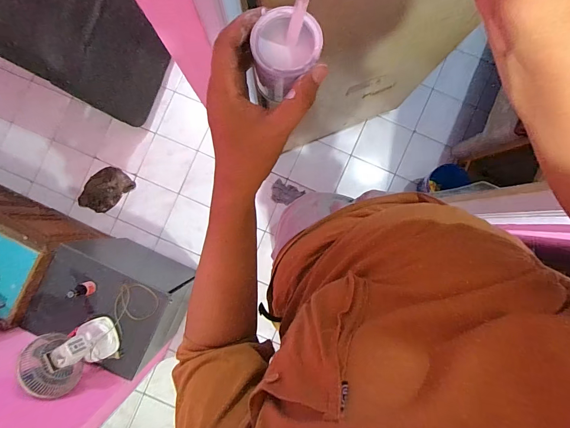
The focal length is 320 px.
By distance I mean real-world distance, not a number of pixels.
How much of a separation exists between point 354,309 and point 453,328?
3.14 inches

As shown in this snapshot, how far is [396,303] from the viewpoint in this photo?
0.293 metres

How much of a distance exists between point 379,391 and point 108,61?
7.070 feet

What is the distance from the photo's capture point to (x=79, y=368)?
55.29 inches

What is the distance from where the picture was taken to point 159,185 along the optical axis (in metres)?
2.172

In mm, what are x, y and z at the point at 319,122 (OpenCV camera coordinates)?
(217, -581, 2004)

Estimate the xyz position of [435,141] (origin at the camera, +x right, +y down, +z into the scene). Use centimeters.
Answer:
(97.0, -47.1, 206.7)

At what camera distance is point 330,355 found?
0.818 ft

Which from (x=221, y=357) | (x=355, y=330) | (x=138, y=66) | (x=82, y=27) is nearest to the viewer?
(x=355, y=330)

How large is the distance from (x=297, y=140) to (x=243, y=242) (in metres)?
1.797

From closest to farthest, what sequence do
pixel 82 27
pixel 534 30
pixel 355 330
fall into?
pixel 534 30 < pixel 355 330 < pixel 82 27

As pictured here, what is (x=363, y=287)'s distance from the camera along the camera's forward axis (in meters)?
0.314

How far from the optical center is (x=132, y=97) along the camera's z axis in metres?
1.951

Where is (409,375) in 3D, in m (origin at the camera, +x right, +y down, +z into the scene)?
(0.089, 0.114, 0.231)

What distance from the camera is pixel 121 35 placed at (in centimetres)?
172.2

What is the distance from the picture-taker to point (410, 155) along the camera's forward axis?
2.092 meters

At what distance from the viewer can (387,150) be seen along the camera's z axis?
2.092 meters

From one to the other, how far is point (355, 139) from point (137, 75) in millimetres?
1422

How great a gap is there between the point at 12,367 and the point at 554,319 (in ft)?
6.028

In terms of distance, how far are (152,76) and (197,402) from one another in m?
2.055

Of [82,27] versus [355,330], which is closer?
[355,330]

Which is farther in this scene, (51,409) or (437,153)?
(437,153)

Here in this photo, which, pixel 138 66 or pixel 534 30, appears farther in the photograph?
pixel 138 66
